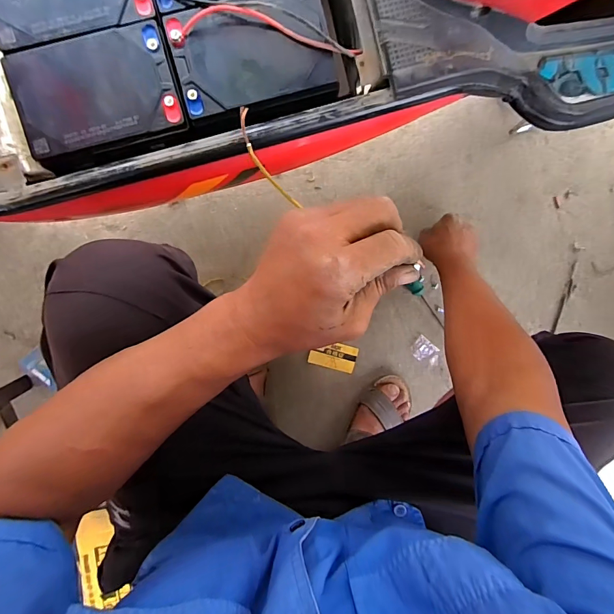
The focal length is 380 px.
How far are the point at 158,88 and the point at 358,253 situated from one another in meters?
0.276

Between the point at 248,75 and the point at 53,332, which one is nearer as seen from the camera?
the point at 53,332

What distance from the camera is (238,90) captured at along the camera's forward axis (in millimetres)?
353

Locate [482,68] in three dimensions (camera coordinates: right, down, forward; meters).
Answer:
(0.172, -0.234, 0.371)

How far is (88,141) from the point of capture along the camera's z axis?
354 millimetres

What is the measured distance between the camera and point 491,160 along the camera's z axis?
721 millimetres

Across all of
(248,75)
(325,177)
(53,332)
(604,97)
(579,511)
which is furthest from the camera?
(325,177)

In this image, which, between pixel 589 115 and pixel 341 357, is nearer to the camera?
pixel 589 115

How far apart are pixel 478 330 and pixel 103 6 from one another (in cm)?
49.6

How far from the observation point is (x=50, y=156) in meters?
0.353

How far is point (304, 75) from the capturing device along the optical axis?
1.172ft

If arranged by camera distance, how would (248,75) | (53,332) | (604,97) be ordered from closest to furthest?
(53,332), (248,75), (604,97)

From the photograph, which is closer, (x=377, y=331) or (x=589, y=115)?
(x=589, y=115)

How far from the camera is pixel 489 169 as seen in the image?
2.365 ft

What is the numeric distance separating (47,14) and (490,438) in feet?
1.781

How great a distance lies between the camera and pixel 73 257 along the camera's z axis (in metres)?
0.318

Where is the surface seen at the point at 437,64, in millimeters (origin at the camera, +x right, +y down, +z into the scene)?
(121, -225, 352)

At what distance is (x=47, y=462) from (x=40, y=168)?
0.277 meters

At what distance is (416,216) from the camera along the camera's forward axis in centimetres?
73.7

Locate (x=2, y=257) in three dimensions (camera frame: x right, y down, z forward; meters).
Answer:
(-0.520, -0.085, 0.646)

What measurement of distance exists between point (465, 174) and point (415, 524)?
1.995 feet

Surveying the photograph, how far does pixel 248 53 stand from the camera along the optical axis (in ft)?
1.154

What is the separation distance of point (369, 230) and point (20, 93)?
0.353 m
